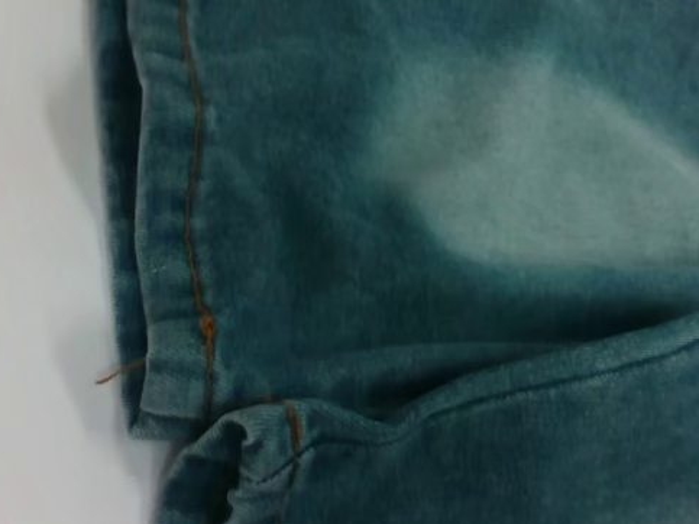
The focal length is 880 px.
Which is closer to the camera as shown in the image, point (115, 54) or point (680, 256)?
point (115, 54)

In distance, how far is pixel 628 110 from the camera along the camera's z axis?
346 mm

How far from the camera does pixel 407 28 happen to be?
0.975 feet

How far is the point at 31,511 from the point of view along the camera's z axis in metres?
0.188

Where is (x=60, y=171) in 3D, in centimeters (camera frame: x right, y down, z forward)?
(-7.1, -2.2, 21.8)

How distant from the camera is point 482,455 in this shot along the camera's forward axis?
9.15 inches

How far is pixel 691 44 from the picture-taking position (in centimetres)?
37.6

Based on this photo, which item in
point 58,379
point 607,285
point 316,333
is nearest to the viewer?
point 58,379

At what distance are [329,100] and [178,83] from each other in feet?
0.164

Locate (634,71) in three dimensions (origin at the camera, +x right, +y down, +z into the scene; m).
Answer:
(0.114, -0.076, 0.356)

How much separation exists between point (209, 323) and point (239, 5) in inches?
4.14

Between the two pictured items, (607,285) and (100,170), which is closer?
(100,170)

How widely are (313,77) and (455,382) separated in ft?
0.336

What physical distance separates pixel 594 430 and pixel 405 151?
0.101 meters

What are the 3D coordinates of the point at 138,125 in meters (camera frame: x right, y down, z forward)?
(-0.056, -0.036, 0.234)

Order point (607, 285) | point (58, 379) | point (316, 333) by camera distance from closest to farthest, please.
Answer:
point (58, 379) → point (316, 333) → point (607, 285)

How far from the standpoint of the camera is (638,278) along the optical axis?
0.293m

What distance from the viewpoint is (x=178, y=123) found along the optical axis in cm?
23.1

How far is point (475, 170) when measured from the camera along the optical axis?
29.0 cm

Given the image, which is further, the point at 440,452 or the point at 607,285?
the point at 607,285

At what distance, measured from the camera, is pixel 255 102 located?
0.250 m

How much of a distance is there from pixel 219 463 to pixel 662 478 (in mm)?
140
